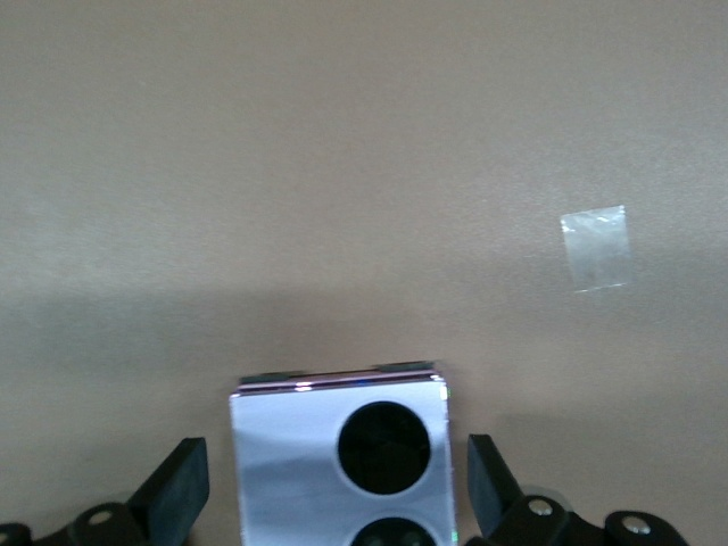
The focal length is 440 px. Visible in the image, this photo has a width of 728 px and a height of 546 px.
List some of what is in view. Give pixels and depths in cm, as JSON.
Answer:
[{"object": "small lilac phone", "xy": [284, 455], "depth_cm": 15.1}]

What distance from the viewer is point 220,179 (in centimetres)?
16.3

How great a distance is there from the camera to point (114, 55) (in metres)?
0.16

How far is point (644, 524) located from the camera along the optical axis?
0.306 ft

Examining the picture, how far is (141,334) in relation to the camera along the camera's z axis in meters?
0.16

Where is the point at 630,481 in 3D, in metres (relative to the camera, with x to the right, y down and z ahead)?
(0.099, 0.077, 0.164)

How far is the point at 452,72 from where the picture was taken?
16.2 cm

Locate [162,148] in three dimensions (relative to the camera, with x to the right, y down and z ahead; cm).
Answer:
(-7.6, -4.8, 16.2)

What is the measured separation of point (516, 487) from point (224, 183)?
0.451 feet

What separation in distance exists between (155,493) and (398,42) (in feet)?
0.54

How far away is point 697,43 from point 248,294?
0.19 metres

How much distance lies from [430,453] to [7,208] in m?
0.18

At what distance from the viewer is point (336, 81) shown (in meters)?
0.16

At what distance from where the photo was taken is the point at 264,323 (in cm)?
16.4

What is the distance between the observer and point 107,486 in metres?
0.16
